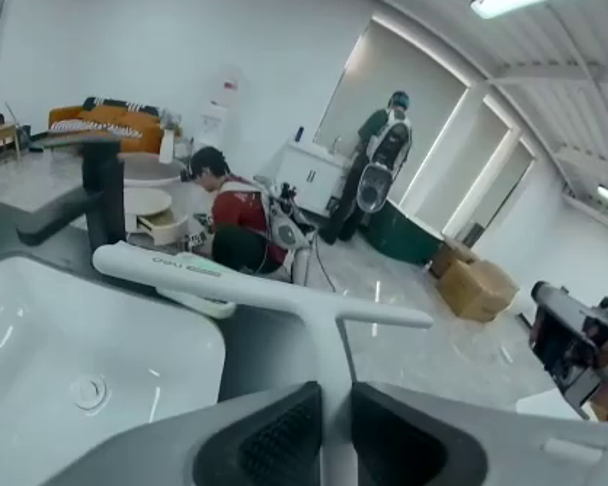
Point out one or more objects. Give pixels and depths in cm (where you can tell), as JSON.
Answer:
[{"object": "white sink", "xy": [44, 360]}, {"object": "dark tabletop", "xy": [258, 338], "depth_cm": 29.4}, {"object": "squeegee", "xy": [239, 285]}]

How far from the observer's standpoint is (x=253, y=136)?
2.623m

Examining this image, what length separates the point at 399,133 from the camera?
178.3cm

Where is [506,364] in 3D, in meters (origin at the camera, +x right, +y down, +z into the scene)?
(2.306, 1.340, 1.637)

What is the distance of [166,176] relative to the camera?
135.9cm

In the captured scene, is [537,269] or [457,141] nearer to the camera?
[457,141]

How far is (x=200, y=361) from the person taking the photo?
245mm

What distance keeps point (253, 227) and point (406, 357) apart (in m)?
1.398

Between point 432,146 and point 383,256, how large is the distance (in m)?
1.829

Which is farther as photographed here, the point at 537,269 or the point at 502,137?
the point at 537,269

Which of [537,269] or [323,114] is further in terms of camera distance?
[537,269]

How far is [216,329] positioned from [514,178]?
485.8 cm

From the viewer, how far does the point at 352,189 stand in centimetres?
216.1

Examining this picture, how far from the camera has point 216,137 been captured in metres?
2.366

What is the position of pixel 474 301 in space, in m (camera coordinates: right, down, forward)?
(1.957, 0.636, 2.011)

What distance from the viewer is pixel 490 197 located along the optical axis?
3.122 meters

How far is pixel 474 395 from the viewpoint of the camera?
1202 mm

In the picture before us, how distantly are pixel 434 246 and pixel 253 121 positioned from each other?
2863mm
